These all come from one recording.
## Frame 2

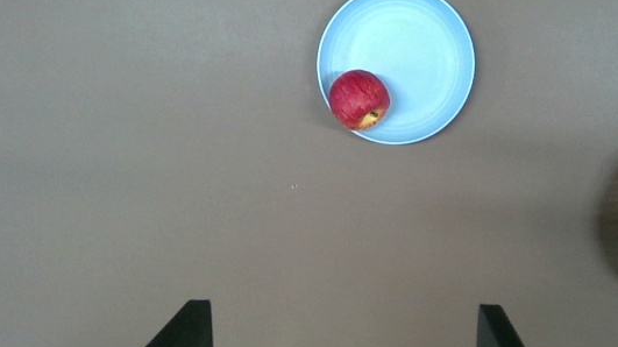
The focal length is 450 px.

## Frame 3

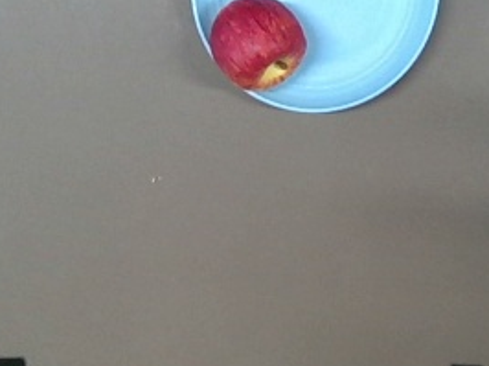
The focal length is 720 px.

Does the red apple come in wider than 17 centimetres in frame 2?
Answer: nope
